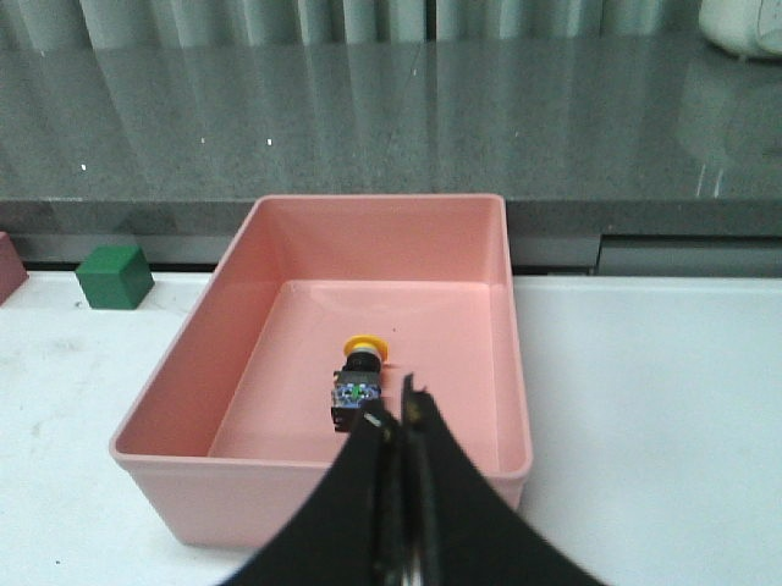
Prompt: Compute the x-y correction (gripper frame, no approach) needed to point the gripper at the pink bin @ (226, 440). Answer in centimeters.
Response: Left: 12.9 cm and down: 20.9 cm

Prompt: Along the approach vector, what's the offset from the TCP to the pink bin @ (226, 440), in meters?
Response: 0.294 m

